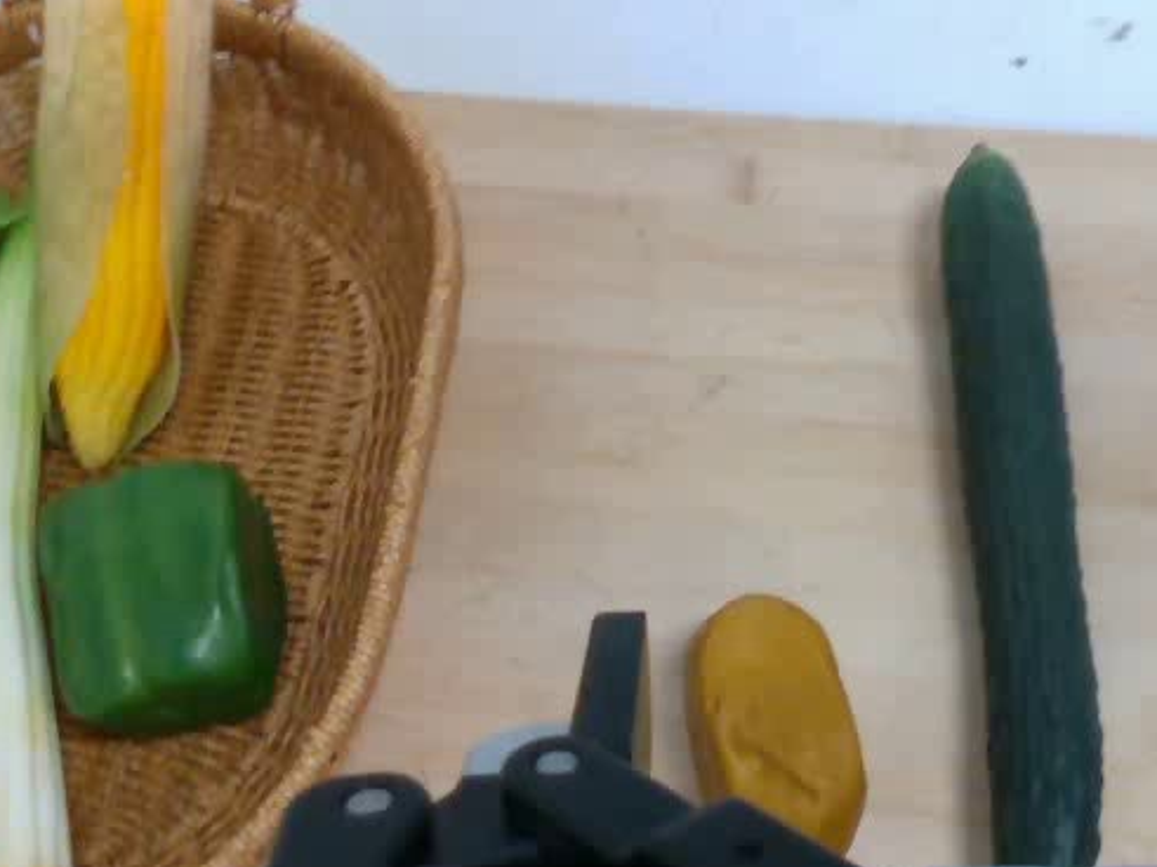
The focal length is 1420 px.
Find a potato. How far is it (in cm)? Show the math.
Location: (776, 722)
Edges: (691, 739), (855, 716)
Size in the image = √((855 - 691)² + (739 - 716)²) = 166 px
Physical size ≈ 5.1 cm
Distance from the camera = focal length × physical size / size in the image = 1420 × 5.1 / 166 = 43.6 cm
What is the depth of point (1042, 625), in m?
0.46
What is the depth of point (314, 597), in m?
0.50
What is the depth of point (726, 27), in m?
0.62
